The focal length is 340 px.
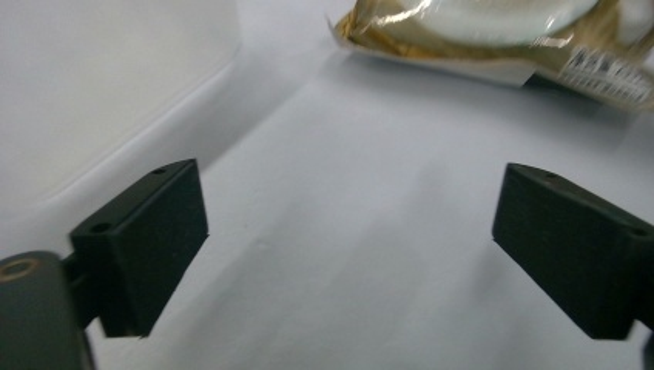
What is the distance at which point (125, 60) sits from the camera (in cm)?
12.2

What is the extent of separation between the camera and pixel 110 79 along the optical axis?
0.12 m

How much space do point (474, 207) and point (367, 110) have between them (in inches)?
2.43

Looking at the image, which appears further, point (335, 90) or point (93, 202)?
point (335, 90)

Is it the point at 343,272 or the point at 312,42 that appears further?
the point at 312,42

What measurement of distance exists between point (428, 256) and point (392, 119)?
0.06 metres

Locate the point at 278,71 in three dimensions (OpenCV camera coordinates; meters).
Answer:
(-0.023, -0.055, 0.164)

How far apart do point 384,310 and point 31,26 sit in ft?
0.45

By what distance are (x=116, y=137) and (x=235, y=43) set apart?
0.07 m

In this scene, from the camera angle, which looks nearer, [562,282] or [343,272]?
[562,282]

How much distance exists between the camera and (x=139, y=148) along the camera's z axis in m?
0.14

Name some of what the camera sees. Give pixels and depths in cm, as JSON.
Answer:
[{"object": "pale wall", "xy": [101, 85], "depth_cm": 12.1}]

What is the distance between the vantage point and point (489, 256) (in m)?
0.12

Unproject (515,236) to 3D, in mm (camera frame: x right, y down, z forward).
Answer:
(50, 14, 87)

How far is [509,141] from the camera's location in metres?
0.14

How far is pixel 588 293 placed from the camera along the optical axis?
0.221 feet

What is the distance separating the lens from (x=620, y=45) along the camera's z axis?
13.4 centimetres

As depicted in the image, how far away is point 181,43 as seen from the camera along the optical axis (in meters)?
0.14
